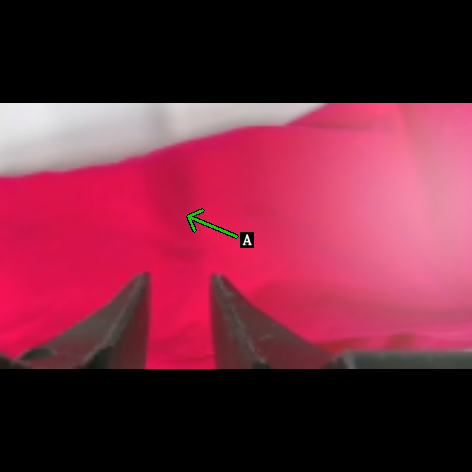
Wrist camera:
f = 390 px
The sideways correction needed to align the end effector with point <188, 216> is 5 millimetres right.
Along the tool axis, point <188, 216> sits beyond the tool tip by 85 millimetres.
